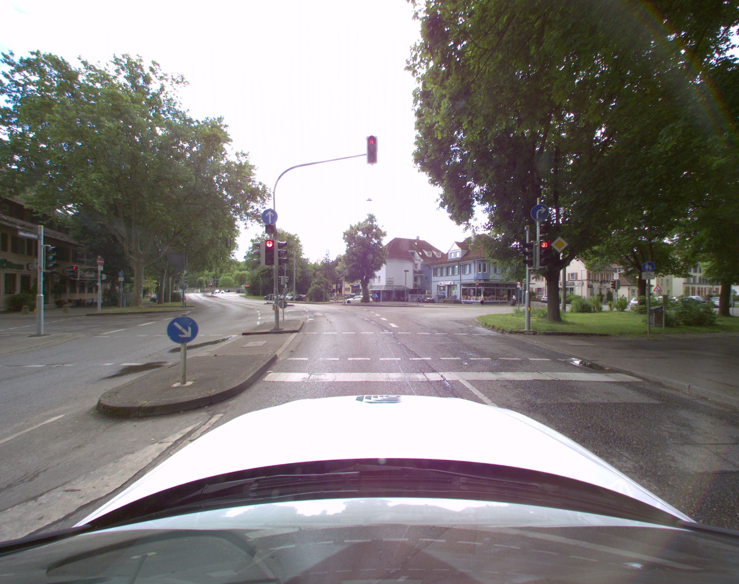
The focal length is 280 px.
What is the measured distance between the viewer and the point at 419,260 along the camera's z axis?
60453mm

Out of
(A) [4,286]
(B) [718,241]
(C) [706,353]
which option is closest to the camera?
(C) [706,353]

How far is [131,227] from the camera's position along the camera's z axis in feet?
80.4

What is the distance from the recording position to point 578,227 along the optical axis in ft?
40.0

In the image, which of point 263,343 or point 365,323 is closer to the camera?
point 263,343

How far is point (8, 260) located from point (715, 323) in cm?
4637

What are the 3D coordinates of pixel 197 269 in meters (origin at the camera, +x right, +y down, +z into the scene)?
(-38.07, -4.40, 59.46)

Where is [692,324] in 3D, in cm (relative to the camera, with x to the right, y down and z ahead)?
(1638, 171, 1425)

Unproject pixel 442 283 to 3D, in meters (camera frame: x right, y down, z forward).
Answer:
(12.66, -1.30, 51.32)

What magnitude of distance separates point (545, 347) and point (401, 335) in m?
4.34

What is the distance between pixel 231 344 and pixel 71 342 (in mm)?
5735

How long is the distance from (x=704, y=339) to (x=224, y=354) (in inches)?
622

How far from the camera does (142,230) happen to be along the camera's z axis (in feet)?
89.2

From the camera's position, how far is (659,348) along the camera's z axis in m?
7.97

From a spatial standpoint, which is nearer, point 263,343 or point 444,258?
point 263,343

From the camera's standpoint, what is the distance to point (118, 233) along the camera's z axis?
73.4 feet

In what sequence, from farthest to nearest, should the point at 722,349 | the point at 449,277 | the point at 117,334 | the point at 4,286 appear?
1. the point at 449,277
2. the point at 4,286
3. the point at 117,334
4. the point at 722,349

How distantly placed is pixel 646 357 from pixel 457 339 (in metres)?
4.51

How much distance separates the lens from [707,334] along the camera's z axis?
36.8ft

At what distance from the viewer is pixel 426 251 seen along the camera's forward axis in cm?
6233

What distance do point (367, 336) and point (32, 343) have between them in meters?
10.5

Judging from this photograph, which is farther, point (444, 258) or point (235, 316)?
point (444, 258)

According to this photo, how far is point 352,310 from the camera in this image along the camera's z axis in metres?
23.1
